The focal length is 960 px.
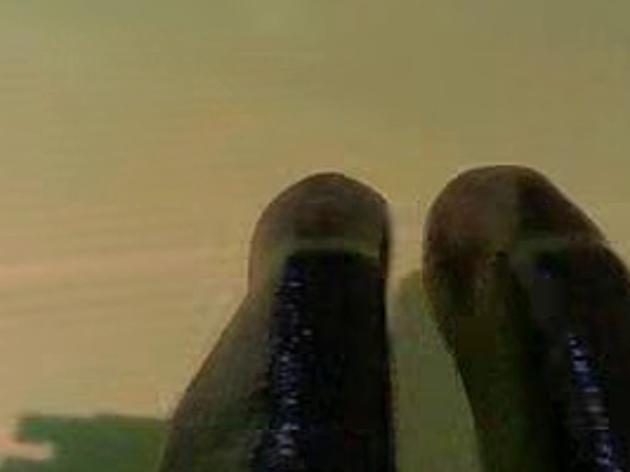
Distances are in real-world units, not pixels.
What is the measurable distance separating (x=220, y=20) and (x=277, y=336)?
0.400ft

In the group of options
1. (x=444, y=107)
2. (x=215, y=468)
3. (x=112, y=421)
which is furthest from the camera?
(x=444, y=107)

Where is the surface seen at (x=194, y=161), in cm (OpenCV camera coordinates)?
(-2.1, -1.3, 16.3)

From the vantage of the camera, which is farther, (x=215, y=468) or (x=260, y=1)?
(x=260, y=1)

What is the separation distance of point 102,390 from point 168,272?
2.1 centimetres

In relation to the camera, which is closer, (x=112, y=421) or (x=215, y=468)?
(x=215, y=468)

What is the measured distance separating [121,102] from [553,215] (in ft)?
0.34

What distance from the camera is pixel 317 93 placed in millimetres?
175

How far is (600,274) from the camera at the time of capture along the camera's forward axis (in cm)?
7.5

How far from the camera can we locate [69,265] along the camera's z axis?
149 mm

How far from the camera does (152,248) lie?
15.3 cm

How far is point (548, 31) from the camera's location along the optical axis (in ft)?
0.64

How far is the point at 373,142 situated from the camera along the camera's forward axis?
0.17 meters

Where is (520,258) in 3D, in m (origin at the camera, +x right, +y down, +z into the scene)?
(0.017, 0.002, 0.077)

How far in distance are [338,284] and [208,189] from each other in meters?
0.09

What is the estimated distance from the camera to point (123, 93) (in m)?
0.17

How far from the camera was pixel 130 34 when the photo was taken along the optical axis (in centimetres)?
17.6

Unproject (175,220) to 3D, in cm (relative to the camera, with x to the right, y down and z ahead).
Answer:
(-2.3, -0.3, 15.6)

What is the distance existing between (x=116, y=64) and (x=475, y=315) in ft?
0.35

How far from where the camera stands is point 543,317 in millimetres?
72

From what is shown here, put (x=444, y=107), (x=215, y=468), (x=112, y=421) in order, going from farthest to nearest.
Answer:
(x=444, y=107) > (x=112, y=421) > (x=215, y=468)

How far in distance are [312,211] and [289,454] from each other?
31mm
